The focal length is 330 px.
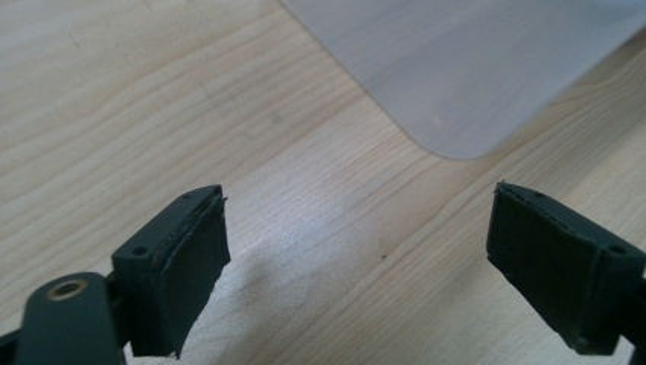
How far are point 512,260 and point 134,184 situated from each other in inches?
5.72

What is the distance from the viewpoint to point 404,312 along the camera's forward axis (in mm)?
129

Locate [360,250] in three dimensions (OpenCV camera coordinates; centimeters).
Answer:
(1.6, 2.9, 13.7)

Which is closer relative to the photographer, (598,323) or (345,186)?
(598,323)

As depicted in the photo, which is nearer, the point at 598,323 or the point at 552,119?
the point at 598,323

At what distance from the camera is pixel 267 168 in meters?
0.149

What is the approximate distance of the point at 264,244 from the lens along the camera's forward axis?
0.447 feet

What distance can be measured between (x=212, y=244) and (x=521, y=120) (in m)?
0.158

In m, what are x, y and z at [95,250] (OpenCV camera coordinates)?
(-0.091, 0.028, 0.132)

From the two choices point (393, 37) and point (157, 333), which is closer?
point (157, 333)

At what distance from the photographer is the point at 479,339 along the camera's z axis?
12.7 centimetres

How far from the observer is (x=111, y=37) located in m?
0.172

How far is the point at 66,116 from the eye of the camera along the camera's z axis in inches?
6.04

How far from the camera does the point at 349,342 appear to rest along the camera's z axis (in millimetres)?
124

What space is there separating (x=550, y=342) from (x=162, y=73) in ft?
0.688

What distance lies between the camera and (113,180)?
14.3cm

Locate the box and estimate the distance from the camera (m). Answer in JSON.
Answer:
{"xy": [457, 69], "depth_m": 0.175}

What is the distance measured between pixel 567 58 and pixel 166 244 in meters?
0.219
